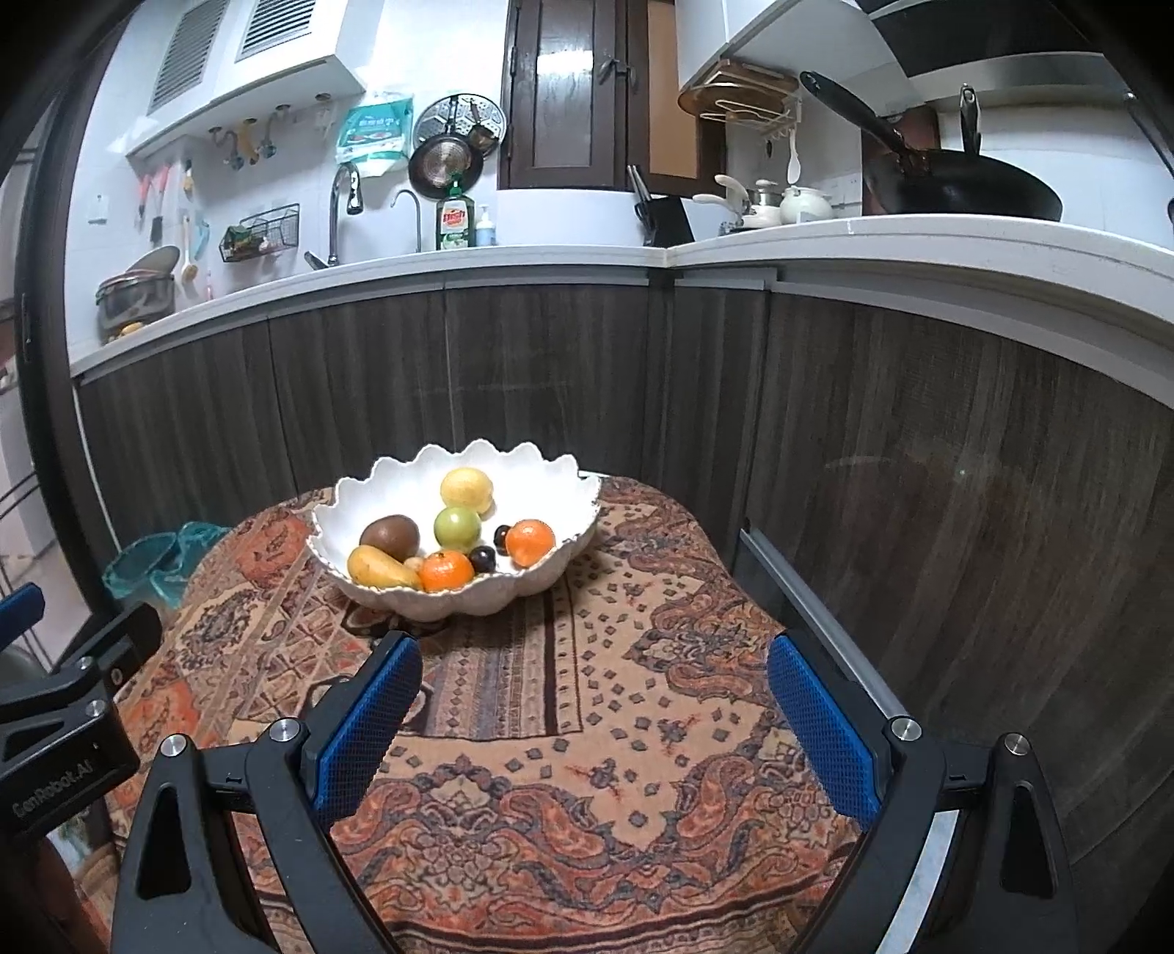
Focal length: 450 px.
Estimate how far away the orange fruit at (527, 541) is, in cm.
40.3
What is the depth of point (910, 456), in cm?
30.0
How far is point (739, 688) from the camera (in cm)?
28.7
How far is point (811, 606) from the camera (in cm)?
45.9
